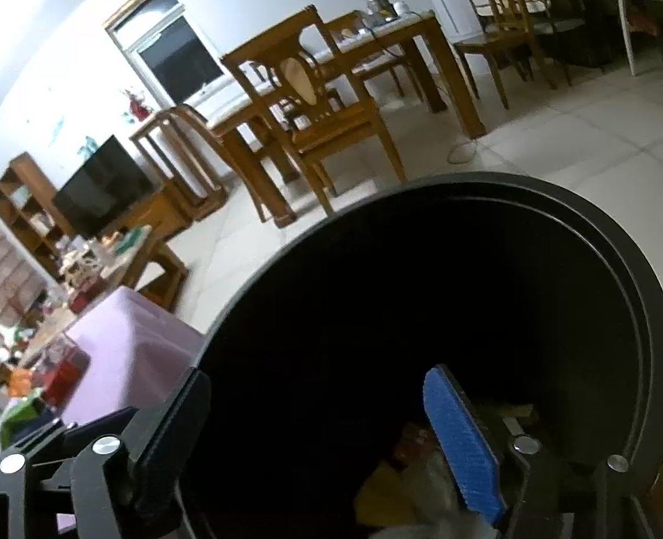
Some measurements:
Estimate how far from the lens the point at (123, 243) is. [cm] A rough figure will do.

Depth: 209cm.

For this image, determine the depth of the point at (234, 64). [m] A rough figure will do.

Around 1.26m.

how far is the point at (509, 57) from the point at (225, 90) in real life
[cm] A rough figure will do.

roughly 273cm

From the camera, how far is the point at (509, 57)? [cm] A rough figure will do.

Around 228cm.

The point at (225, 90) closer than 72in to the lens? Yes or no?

no

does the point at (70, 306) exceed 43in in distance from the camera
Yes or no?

yes

